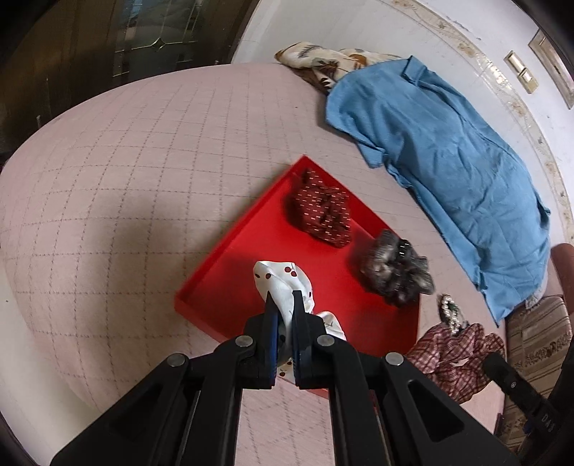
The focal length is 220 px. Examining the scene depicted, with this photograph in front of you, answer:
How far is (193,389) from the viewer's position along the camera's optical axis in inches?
2.42

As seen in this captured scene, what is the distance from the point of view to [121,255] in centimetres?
14.5

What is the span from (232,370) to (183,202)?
177 mm

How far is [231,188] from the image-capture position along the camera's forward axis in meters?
0.24

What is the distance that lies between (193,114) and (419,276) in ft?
1.27

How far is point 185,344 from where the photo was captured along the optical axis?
5.48 inches

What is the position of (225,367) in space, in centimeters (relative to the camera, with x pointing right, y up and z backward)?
(-2.1, -4.3, -6.4)

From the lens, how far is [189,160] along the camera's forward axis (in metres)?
0.23

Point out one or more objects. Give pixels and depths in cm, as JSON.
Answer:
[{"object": "white scrunchie", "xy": [283, 283], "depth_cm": 11.8}]

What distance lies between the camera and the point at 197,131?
26.1cm

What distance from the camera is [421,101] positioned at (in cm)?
47.3

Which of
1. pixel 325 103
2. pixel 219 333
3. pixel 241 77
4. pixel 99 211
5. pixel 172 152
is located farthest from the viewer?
pixel 325 103

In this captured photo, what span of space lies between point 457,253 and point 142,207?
68.7 centimetres

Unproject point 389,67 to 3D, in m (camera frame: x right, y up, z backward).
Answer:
(0.329, 0.547, -0.480)

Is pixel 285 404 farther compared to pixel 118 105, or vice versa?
pixel 118 105

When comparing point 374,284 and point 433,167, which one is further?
point 433,167

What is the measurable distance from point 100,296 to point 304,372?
161mm

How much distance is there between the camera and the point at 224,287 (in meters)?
0.17
